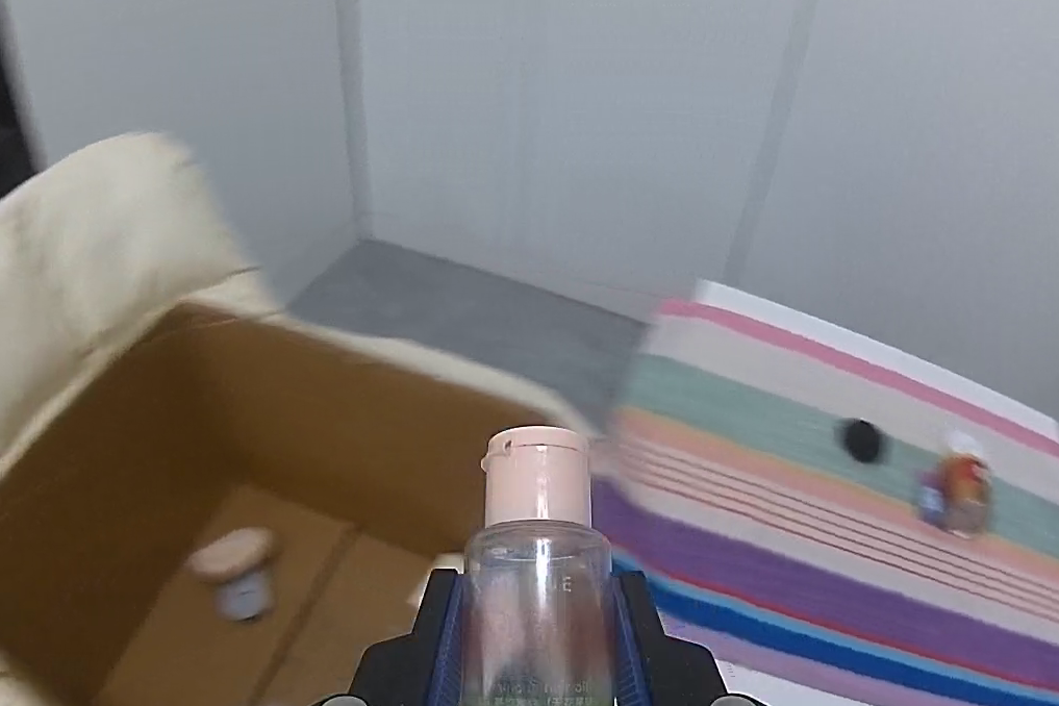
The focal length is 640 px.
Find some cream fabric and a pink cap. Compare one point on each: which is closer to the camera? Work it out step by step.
Cream fabric: at (41, 278), depth ≈ 42.6 cm
Pink cap: at (537, 465), depth ≈ 13.2 cm
Depths: 13.2 < 42.6
Answer: pink cap
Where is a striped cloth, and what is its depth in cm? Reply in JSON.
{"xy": [792, 555], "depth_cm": 51.2}
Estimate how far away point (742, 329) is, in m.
0.71
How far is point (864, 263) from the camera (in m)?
1.06
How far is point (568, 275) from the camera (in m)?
1.41
